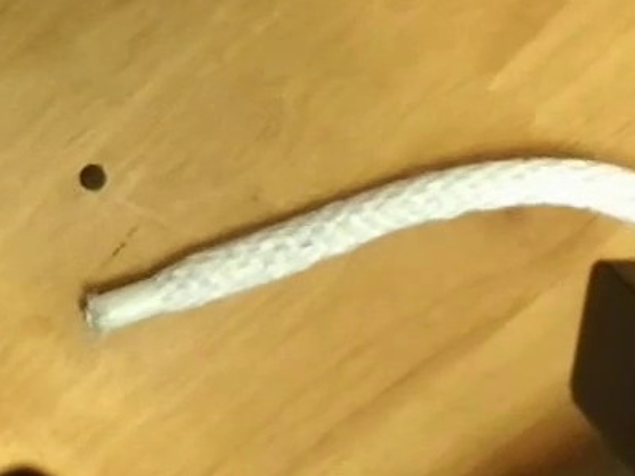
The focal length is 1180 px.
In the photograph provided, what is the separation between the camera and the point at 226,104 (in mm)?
402

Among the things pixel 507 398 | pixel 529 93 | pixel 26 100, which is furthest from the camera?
pixel 507 398

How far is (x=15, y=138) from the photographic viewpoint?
0.382 meters

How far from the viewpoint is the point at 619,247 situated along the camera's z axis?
1.527ft

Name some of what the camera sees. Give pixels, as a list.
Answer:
- rope [523, 183]

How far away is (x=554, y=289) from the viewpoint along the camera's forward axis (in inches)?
18.19

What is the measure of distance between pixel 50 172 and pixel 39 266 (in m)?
0.034

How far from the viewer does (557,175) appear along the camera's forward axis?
1.428 ft

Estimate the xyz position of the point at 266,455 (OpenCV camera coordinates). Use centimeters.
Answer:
(-2.0, 8.0, 44.4)

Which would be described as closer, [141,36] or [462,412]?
[141,36]

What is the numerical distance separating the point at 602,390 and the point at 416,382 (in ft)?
0.947

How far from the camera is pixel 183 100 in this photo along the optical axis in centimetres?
39.6

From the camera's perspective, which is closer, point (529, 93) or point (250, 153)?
point (250, 153)

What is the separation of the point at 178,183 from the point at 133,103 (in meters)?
0.033

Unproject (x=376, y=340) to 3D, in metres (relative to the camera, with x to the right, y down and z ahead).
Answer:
(0.019, 0.037, 0.446)

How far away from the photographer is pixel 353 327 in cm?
44.1

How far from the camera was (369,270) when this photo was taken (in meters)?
0.437

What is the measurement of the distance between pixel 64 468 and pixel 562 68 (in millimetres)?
226
